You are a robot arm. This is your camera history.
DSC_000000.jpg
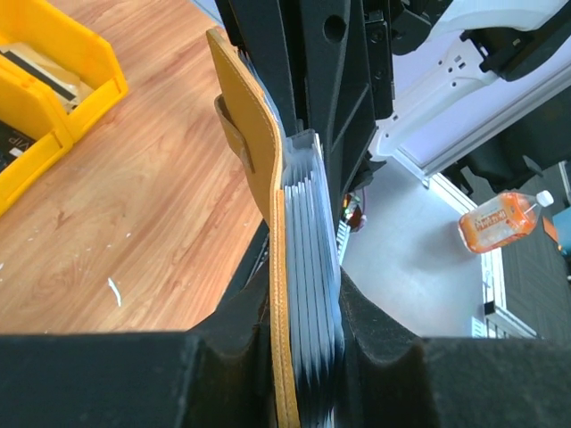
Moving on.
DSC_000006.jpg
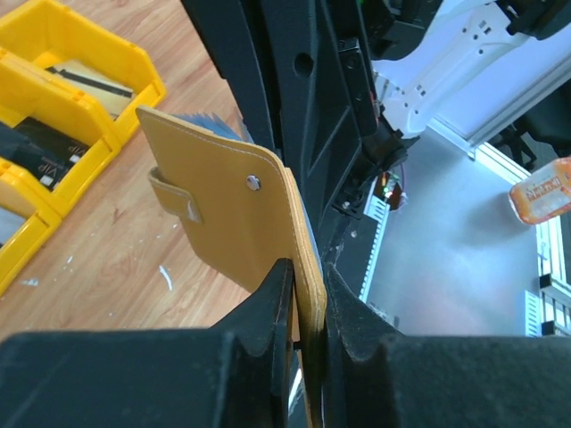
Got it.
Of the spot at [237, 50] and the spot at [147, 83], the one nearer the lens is the spot at [237, 50].
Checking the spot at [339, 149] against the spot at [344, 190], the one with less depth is the spot at [339, 149].
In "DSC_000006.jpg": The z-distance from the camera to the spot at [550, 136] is 1.992 m.
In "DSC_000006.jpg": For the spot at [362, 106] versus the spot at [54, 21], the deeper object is the spot at [54, 21].
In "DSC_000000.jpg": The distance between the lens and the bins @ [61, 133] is 0.440 m.
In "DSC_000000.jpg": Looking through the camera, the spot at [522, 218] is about 0.776 m away.
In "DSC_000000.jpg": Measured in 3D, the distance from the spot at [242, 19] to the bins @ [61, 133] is 0.378 m.
